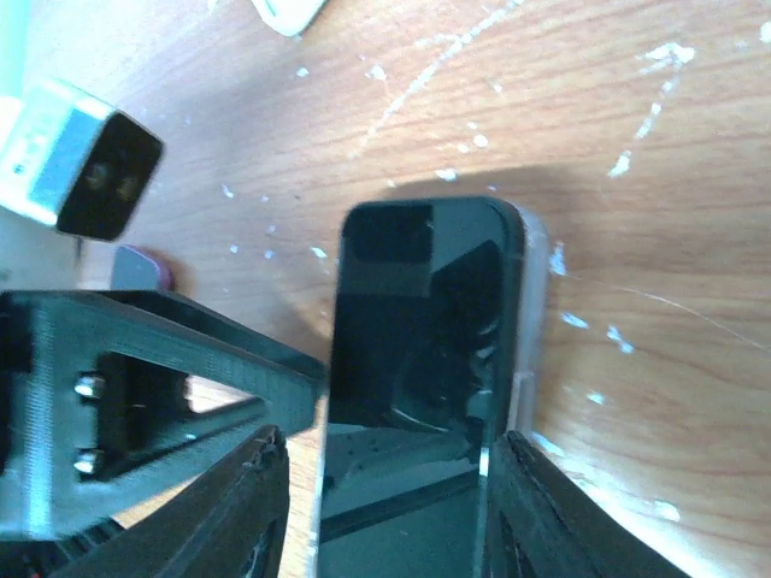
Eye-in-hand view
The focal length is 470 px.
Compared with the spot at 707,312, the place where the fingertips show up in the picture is lower.
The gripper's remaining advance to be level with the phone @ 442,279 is 4.8cm.
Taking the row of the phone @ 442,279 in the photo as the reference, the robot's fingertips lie below it.
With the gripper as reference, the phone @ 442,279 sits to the right.
